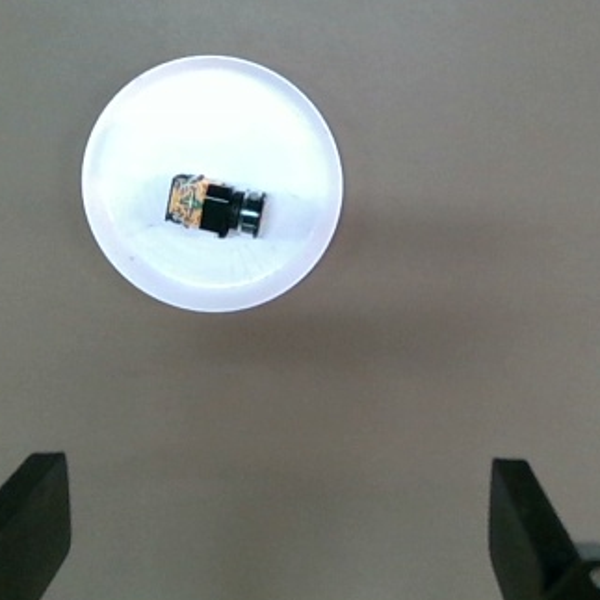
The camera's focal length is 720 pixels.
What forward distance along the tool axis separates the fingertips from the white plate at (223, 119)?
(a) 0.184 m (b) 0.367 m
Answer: b
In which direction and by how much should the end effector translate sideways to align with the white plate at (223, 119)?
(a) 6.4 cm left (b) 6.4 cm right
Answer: a
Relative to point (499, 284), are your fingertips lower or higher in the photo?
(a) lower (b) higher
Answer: a
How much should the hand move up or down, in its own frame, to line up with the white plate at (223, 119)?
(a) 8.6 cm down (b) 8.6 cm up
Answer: b
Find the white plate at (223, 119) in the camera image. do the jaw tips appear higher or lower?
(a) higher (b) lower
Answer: b
